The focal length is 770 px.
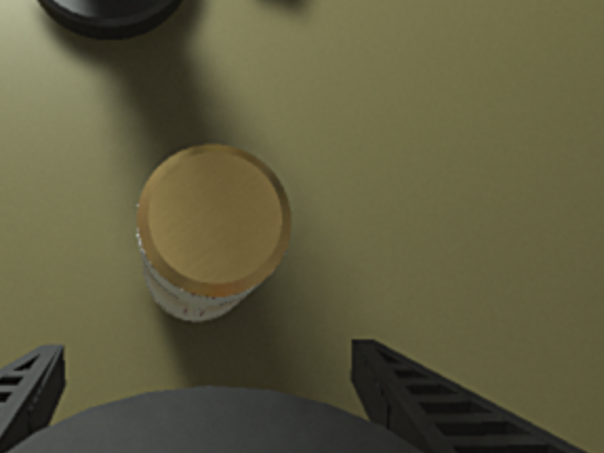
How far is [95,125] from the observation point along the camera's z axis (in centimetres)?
38.9

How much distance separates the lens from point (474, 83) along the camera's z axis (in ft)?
1.418

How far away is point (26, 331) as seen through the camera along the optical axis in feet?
1.195

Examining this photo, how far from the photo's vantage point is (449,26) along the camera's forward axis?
1.431 ft

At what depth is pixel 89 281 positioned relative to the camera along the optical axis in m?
0.374

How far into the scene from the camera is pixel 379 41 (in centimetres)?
42.7

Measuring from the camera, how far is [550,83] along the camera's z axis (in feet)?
1.445
